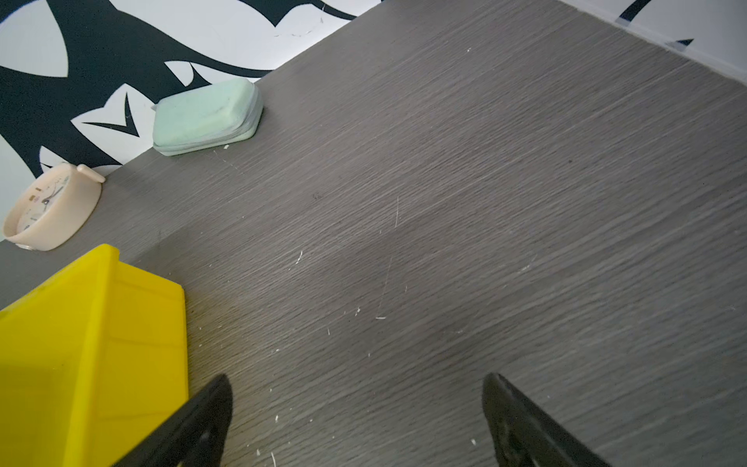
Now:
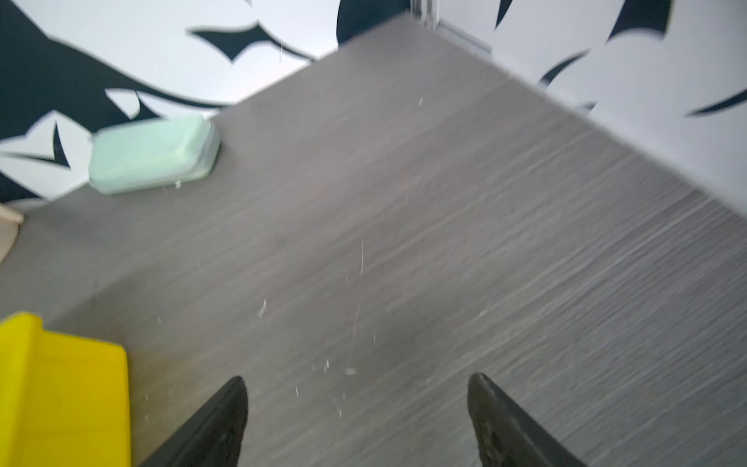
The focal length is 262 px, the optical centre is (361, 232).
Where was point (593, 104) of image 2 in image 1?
[690, 40]
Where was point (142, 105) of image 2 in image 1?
[196, 75]
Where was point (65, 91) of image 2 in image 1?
[132, 63]
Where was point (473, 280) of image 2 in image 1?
[516, 235]
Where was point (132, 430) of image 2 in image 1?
[189, 354]
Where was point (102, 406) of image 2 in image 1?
[165, 329]
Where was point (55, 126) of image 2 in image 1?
[126, 98]
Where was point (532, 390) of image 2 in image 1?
[577, 348]
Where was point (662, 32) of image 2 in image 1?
out of view
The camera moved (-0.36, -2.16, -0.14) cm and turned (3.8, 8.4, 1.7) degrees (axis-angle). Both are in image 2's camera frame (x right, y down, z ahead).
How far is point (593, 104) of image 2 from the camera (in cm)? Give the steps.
In image 1: (690, 40)
Lens distortion: small, but non-square pixels can throw off triangulation
Estimated depth ≈ 30.1 cm
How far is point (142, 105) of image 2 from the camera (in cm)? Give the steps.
In image 1: (196, 75)
Lens distortion: small, but non-square pixels can throw off triangulation
Estimated depth ≈ 38.0 cm
